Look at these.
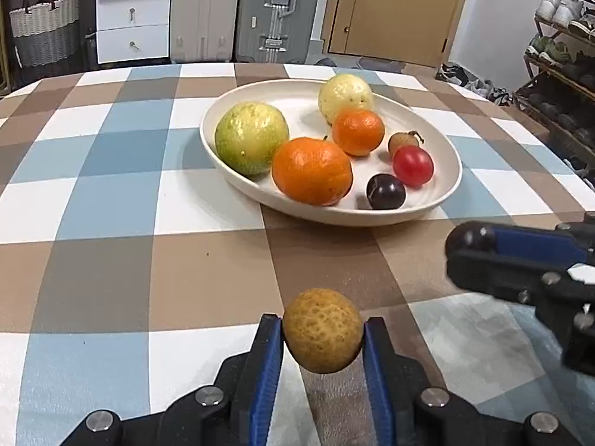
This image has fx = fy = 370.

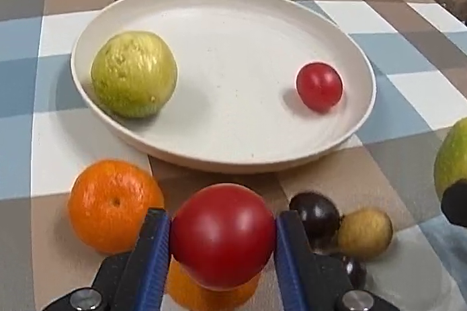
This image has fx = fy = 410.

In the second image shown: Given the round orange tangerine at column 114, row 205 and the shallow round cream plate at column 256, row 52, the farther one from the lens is the shallow round cream plate.
